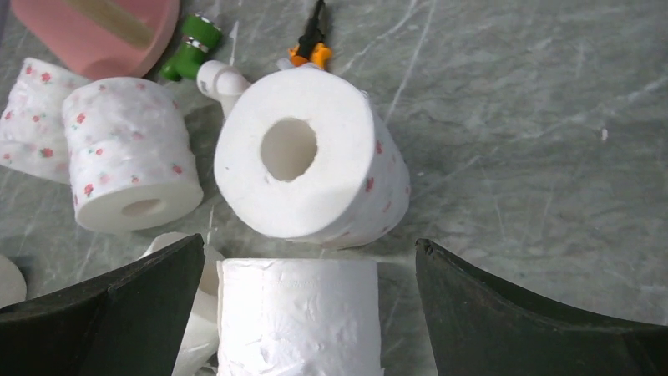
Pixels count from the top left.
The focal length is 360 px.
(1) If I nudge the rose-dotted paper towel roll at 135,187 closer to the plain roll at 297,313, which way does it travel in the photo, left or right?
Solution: right
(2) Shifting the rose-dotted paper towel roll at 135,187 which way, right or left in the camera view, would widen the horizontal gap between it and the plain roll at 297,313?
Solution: left
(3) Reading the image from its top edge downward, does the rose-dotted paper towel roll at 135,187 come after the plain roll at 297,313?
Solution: no
